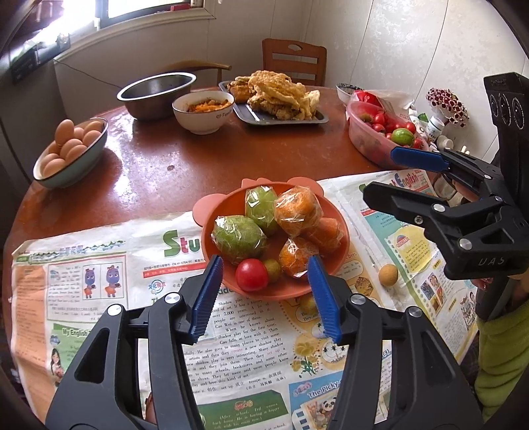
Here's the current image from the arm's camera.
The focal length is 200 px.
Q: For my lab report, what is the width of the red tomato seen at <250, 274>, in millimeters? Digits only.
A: 27
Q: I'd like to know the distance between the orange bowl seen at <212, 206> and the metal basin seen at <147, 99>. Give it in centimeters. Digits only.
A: 27.6
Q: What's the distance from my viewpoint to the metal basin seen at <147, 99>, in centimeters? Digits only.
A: 29.6
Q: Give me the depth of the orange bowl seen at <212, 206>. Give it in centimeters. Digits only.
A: 21.0
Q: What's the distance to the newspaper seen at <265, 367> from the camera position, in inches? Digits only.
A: 5.5
